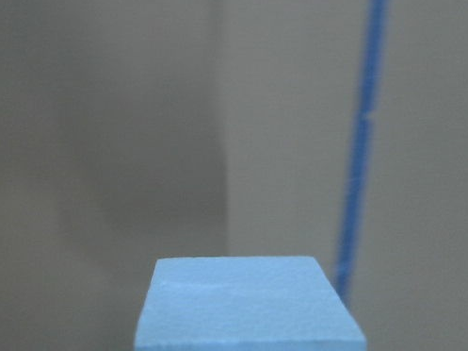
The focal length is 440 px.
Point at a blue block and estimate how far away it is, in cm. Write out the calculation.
Pixel: (223, 303)
Edges: (145, 303), (341, 303)
Apparent size = 341 - 145 = 196 px
Actual size ≈ 5.7 cm
Depth = focal length × actual size / apparent size = 440 × 5.7 / 196 = 12.8 cm
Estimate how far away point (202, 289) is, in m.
0.135
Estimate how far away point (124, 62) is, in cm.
22.8
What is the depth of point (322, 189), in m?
0.235
